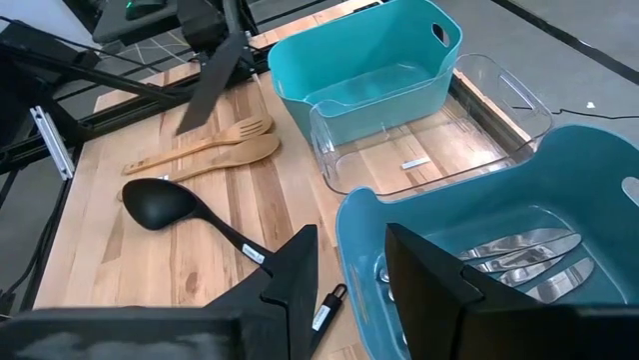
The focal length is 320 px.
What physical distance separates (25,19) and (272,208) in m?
3.56

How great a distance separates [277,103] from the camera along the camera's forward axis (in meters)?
0.64

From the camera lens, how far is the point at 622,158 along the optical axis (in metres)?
0.29

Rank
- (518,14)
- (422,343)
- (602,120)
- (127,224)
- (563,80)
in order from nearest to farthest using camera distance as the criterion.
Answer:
(422,343)
(127,224)
(602,120)
(563,80)
(518,14)

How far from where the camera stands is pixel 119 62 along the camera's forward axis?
2868 millimetres

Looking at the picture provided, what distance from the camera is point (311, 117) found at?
451 mm

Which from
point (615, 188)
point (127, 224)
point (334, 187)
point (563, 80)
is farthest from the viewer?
point (563, 80)

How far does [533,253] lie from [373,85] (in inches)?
15.03

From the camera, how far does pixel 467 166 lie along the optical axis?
17.88 inches

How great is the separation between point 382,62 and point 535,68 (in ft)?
5.13

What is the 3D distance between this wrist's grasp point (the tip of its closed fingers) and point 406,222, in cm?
28.5

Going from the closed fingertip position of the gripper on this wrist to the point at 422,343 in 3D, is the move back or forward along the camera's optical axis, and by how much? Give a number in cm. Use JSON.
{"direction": "back", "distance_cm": 3.3}

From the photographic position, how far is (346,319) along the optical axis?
0.36m

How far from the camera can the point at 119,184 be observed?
60.2 centimetres

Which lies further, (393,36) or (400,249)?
(393,36)

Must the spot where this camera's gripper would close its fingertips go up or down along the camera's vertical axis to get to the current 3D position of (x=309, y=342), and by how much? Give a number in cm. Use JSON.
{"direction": "down", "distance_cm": 2.3}

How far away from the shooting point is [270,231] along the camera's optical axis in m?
0.46

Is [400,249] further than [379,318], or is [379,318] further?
[379,318]

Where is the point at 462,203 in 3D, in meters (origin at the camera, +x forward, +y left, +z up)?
(0.373, -0.158, -0.028)

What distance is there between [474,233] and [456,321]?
364mm

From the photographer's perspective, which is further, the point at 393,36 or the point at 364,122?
the point at 393,36

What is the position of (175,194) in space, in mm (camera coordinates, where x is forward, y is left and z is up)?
(489, 228, -23)

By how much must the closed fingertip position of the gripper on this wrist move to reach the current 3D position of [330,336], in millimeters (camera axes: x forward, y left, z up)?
(248, 5, -155)

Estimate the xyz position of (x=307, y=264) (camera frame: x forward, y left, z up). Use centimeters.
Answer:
(7.6, 0.4, -2.0)

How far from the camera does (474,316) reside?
5.5 centimetres

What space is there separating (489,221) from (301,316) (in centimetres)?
38.0

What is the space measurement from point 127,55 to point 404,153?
3197mm
